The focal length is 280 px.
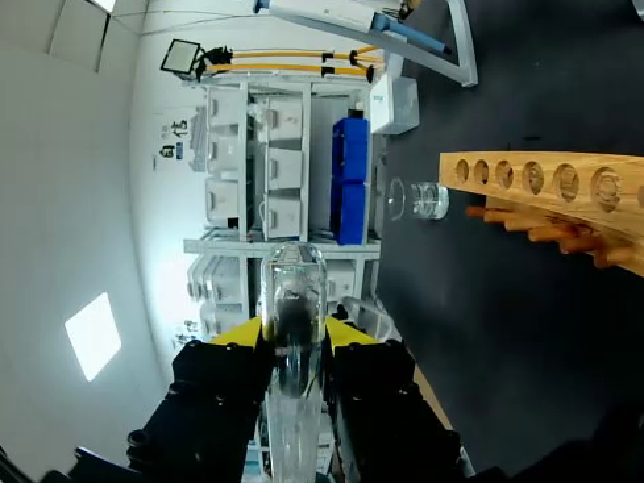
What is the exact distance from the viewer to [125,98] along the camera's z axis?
1.857 metres

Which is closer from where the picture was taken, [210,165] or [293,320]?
[293,320]

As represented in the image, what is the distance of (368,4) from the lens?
6.134 feet

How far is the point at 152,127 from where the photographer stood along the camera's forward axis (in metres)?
2.058

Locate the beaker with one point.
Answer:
[428,200]

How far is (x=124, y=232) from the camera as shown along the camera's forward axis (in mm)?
2166

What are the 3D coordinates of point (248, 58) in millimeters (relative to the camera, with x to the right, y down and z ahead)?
(-577, -1489, 1852)

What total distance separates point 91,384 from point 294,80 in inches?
114.04

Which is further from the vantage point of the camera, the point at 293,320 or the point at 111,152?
the point at 111,152

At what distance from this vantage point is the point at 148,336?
259.6 centimetres

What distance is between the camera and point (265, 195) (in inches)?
68.61

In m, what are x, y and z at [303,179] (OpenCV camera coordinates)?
(-0.116, -0.397, 1.754)

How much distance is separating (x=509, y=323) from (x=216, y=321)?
84.27 inches

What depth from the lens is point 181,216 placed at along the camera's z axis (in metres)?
2.312

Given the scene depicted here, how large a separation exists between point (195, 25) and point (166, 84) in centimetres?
65.8

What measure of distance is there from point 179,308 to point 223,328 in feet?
2.782

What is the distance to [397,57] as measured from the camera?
0.458 metres

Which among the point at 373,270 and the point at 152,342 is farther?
the point at 152,342
